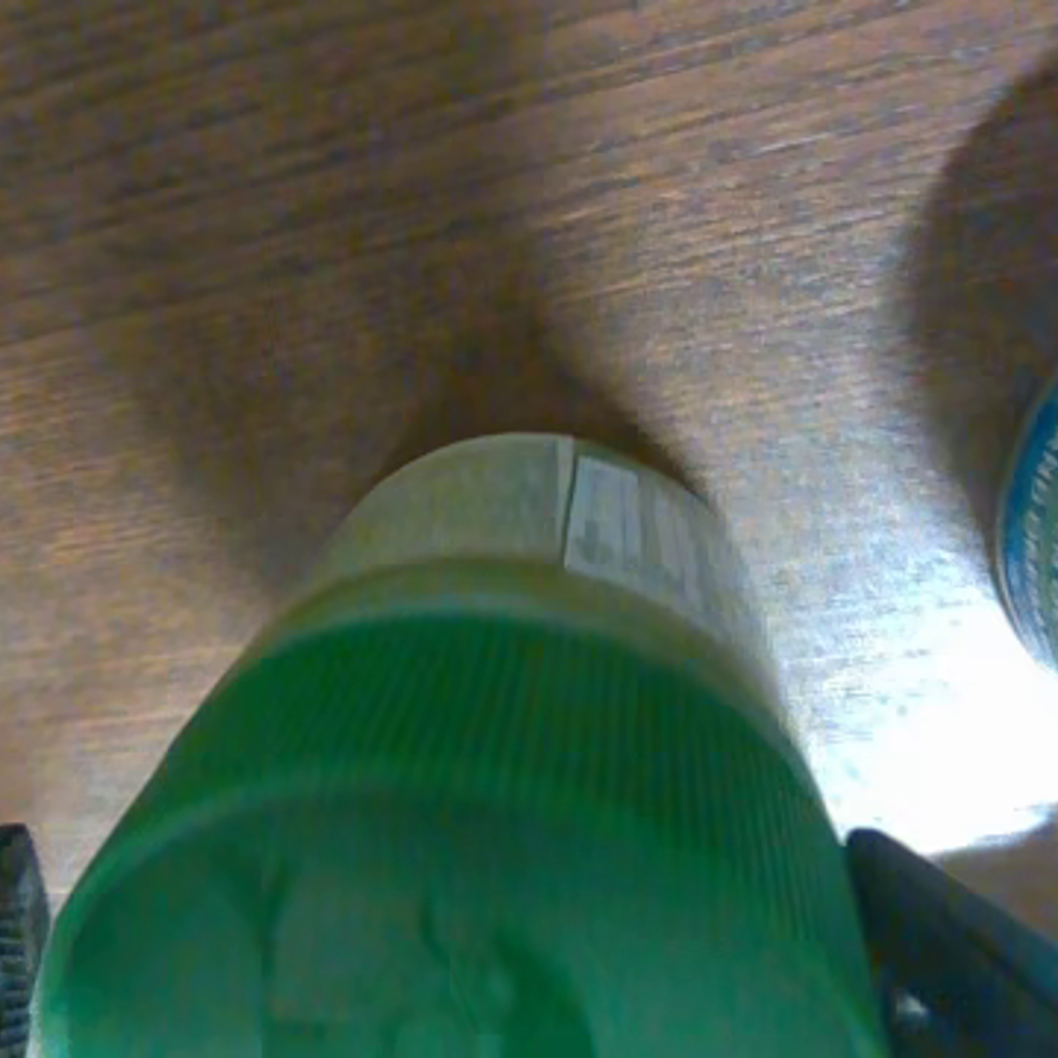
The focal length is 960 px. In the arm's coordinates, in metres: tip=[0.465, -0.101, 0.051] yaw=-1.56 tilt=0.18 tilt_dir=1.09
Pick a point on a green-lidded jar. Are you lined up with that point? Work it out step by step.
Green-lidded jar: at (471, 847)
Spot straight below the gripper: (501, 627)
Gap right in the image: about 0.006 m, ignoring height (the point only appears left of the landing spot because of the viewpoint)
Gap up in the image: about 0.025 m, ignoring height (the point only appears below the landing spot because of the viewpoint)
Image right, in the arm's axes = (cos(yaw), sin(yaw)) = (cos(-1.56), sin(-1.56)) = (0.011, -1.000)
Image up, in the arm's axes = (-sin(yaw), cos(yaw)) = (1.000, 0.011)
Move = gap right * image right + gap up * image up = 0.006 * (0.011, -1.000) + 0.025 * (1.000, 0.011) = (0.025, -0.006) m
New position = tip + move = (0.465, -0.101) + (0.025, -0.006) = (0.490, -0.107) m
Distance to move = sqrt(0.025^2 + (-0.006)^2) = 0.026 m
Lined up (within 0.02 m)? 0.026 >= 0.02, so no
